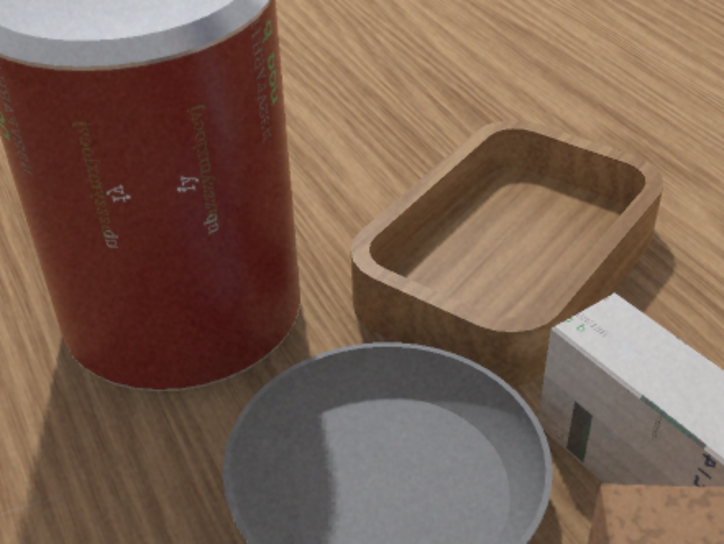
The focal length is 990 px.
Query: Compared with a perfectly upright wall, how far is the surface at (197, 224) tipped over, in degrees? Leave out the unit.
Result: 0
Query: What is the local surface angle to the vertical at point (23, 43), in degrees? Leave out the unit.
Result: 46
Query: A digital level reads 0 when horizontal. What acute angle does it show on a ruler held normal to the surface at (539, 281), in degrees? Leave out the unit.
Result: 90
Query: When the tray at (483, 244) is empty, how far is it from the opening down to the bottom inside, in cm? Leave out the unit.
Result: 1.6
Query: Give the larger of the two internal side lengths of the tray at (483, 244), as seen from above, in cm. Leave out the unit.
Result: 9.0
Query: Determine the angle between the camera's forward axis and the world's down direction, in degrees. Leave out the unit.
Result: 50
